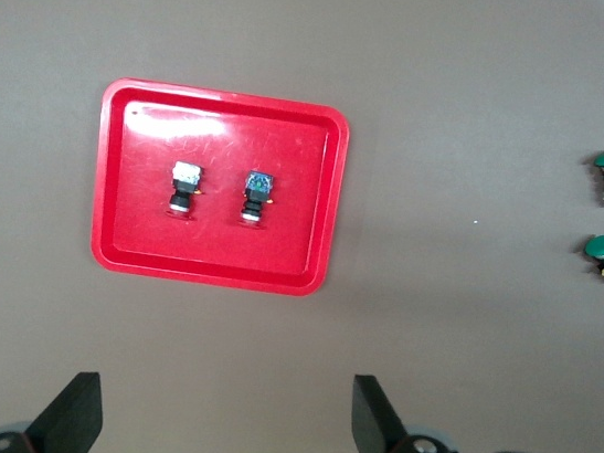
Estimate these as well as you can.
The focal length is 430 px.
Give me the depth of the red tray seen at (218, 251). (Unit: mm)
629 mm.

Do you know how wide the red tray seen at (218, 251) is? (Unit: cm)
33.1 cm.

